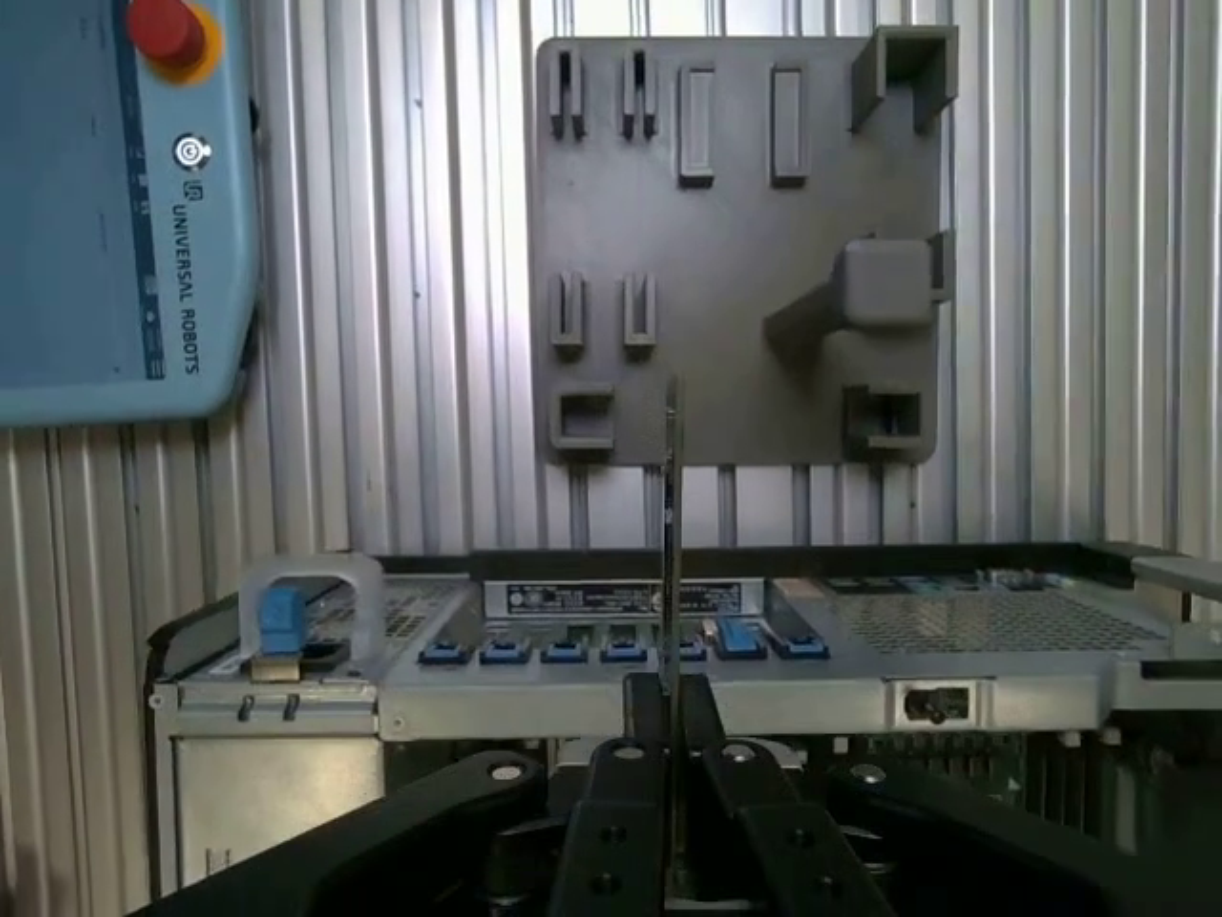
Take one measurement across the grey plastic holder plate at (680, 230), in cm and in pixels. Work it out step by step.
True size ≈ 21.5 cm
Edge pixels: (742, 41), (742, 463)
Size in pixels = 463 - 41 = 422 px
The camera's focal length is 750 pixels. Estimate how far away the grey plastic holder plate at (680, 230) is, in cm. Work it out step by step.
Distance = focal length · true size / size in pixels = 750 · 21.5 / 422 = 38.2 cm
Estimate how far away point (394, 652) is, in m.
0.263
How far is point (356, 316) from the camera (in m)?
0.393
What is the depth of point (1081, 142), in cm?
39.1
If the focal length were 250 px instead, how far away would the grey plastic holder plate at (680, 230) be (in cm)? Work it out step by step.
Distance = focal length · true size / size in pixels = 250 · 21.5 / 422 = 12.7 cm
